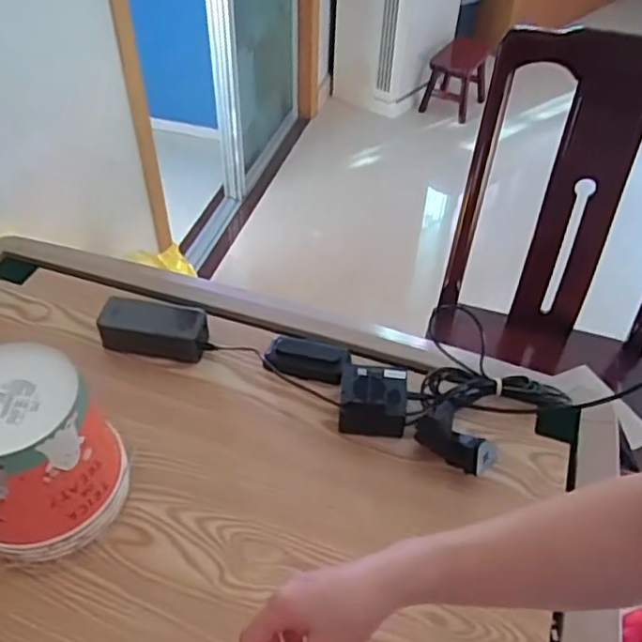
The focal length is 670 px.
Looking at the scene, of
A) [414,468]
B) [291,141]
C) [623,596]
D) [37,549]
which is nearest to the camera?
[623,596]

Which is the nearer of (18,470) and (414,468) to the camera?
(18,470)

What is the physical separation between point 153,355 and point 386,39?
2.220m

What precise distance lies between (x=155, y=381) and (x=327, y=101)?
2050 millimetres

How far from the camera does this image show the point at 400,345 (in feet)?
2.954

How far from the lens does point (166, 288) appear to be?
37.38 inches

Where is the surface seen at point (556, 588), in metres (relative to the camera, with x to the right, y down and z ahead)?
(0.163, 0.186, 0.462)

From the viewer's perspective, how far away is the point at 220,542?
685 millimetres

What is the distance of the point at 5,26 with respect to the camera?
48.28 inches

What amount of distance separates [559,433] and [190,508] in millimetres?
437

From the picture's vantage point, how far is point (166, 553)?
0.674 metres

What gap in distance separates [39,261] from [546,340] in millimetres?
1008

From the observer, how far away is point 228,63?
7.637 ft

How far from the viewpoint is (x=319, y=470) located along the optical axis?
2.453 ft

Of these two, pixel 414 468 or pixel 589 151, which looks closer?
pixel 414 468

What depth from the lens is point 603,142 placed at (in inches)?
46.43

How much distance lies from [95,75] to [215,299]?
72.1cm

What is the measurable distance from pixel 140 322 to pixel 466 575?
0.519m

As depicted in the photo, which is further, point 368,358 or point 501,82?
point 501,82

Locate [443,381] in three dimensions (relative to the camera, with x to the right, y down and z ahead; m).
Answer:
(0.150, 0.074, 0.813)

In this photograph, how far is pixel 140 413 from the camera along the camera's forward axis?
0.795m

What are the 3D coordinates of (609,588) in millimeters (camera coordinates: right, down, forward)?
(197, 182, 454)

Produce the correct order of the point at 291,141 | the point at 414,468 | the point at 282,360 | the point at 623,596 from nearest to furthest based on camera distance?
the point at 623,596
the point at 414,468
the point at 282,360
the point at 291,141
